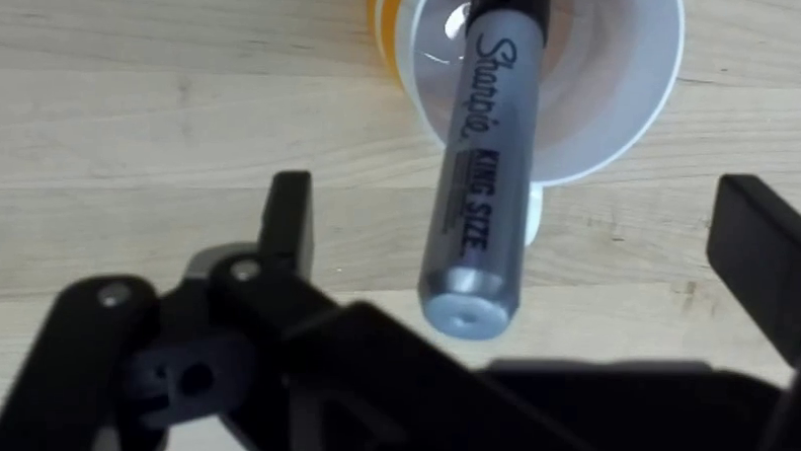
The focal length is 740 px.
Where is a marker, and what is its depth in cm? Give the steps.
Location: (481, 132)
Edge pixels: (450, 123), (535, 136)
Size in the image = √((535 − 450)² + (136 − 123)²) = 86 px
Real size ≈ 2.0 cm
Depth = focal length × real size / size in the image = 740 × 2.0 / 86 = 17.2 cm
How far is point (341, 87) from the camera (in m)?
0.263
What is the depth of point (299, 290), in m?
0.111
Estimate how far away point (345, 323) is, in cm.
9.5
